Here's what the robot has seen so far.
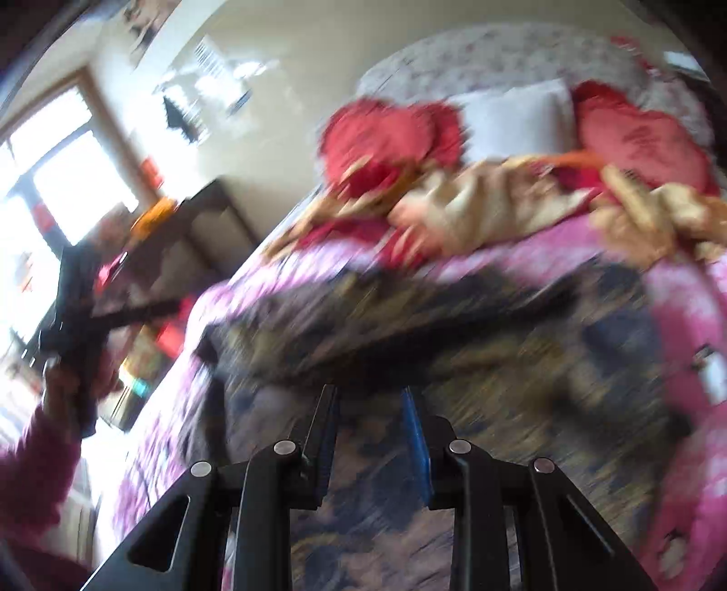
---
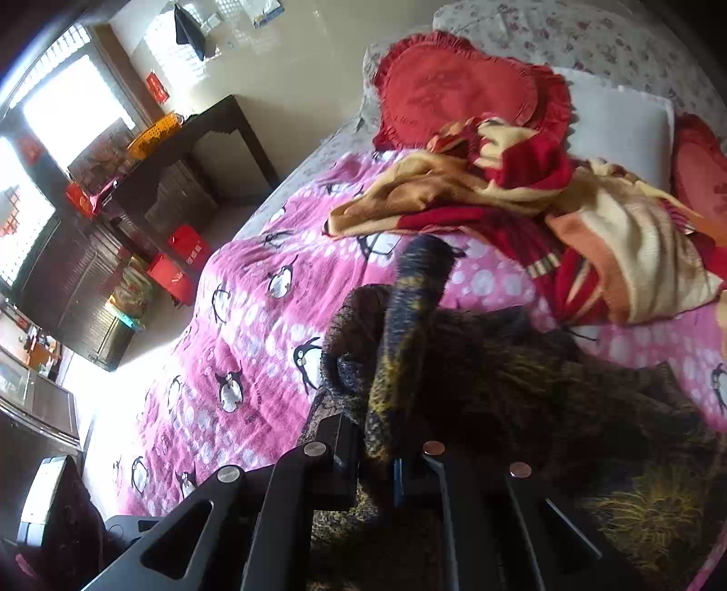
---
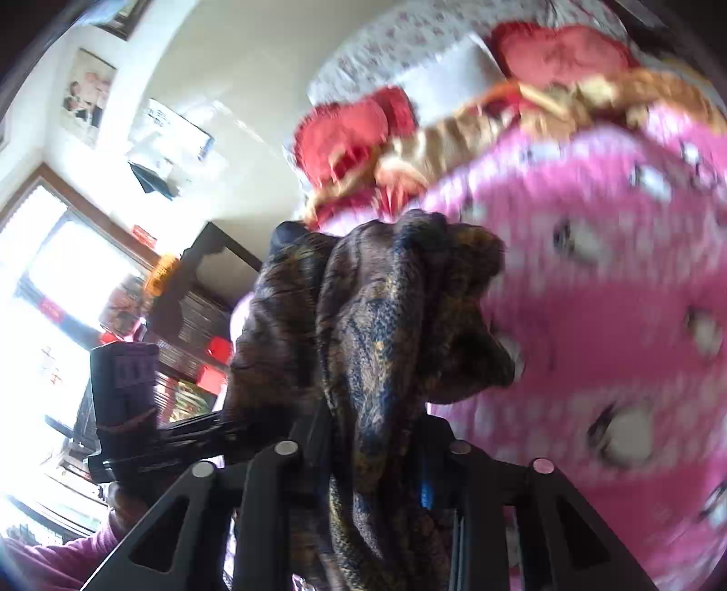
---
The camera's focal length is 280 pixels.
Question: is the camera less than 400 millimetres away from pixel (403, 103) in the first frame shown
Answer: no

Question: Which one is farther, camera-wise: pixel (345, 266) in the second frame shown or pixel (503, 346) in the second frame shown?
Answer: pixel (345, 266) in the second frame shown

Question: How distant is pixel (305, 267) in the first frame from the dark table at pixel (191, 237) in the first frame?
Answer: 2248 millimetres

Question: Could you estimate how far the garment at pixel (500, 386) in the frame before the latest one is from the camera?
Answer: 143 millimetres

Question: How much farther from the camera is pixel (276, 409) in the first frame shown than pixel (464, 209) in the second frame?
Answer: 32 millimetres

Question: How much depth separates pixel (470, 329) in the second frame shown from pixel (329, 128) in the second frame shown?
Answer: 928 millimetres

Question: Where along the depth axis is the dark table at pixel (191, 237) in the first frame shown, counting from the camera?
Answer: 1976 millimetres

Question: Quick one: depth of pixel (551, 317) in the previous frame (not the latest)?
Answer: 181 millimetres

